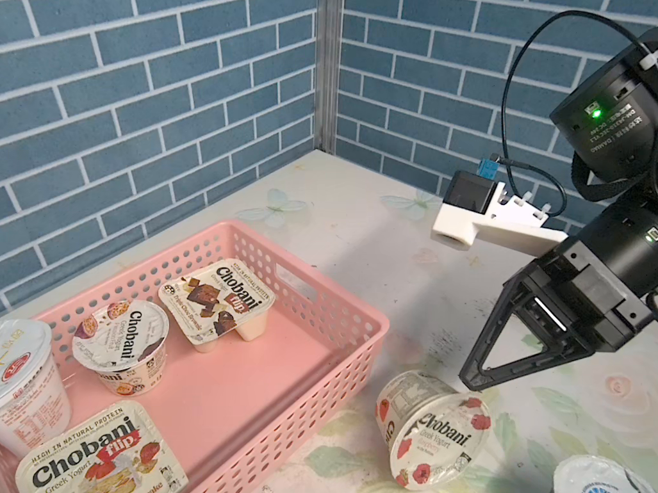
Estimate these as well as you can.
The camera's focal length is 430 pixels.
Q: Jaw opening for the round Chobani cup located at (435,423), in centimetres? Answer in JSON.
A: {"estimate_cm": 8.5}
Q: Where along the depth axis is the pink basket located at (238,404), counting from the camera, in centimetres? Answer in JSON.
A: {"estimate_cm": 44.0}
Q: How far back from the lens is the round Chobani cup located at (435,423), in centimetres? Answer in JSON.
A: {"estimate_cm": 33.9}
